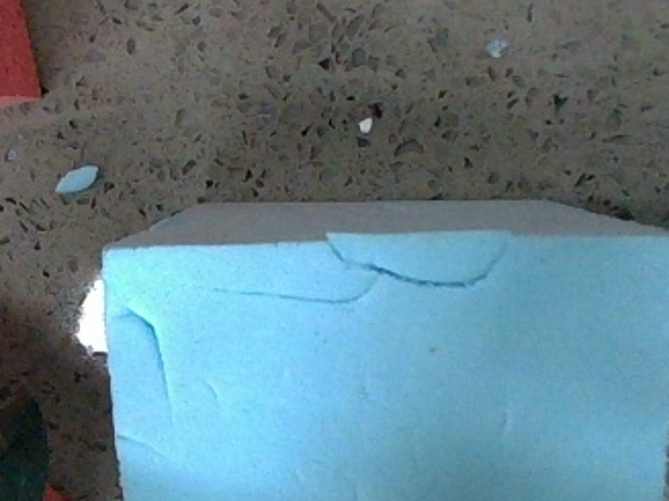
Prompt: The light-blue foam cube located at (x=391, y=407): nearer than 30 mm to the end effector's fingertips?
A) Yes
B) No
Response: A)

